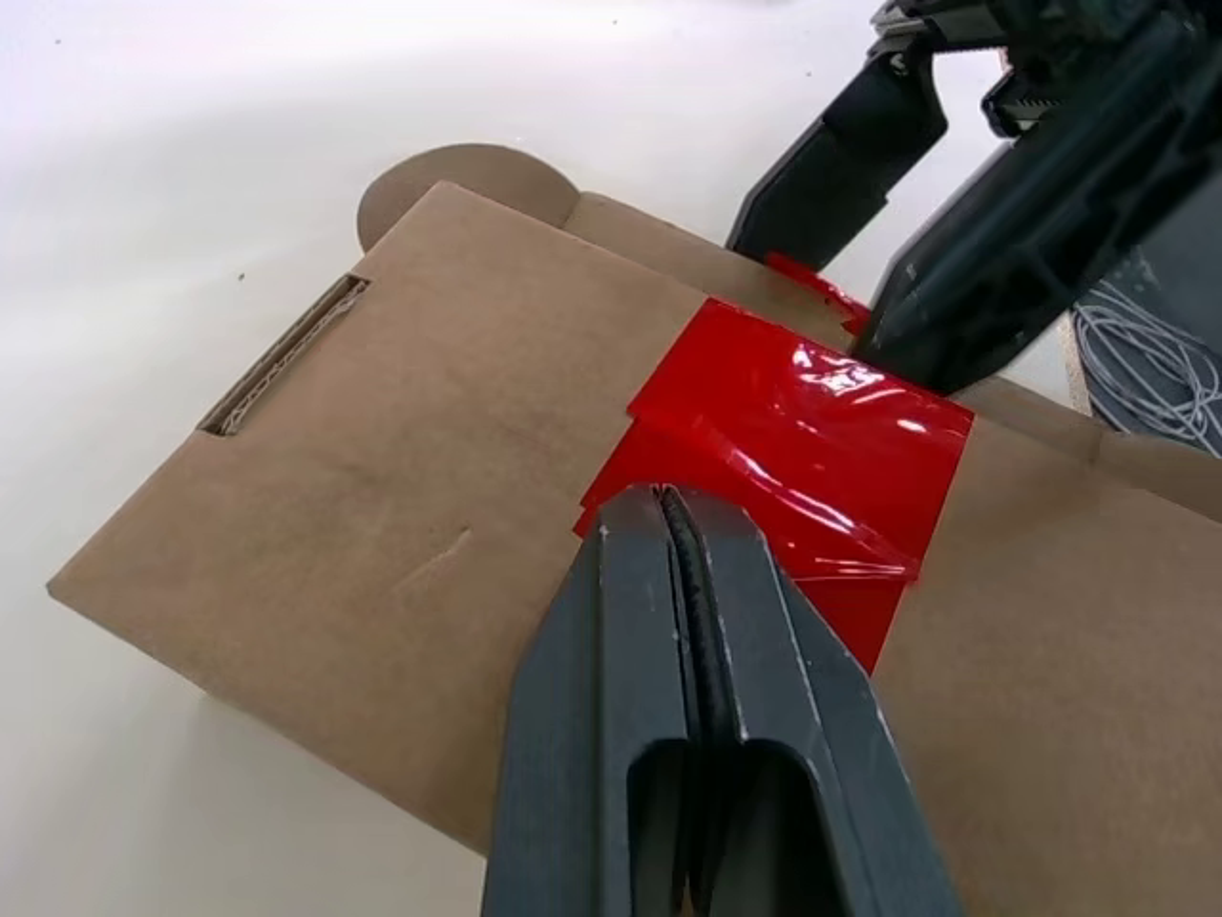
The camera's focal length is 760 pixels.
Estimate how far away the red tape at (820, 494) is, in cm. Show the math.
Physical size ≈ 4.6 cm
Edges: (628, 404), (927, 544)
Size in the image = sqrt((927 - 628)^2 + (544 - 404)^2) = 330 px
Depth = focal length * physical size / size in the image = 760 * 4.6 / 330 = 10.6 cm
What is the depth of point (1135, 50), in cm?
11.1
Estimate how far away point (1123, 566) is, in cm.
10.4
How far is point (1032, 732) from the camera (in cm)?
9.2
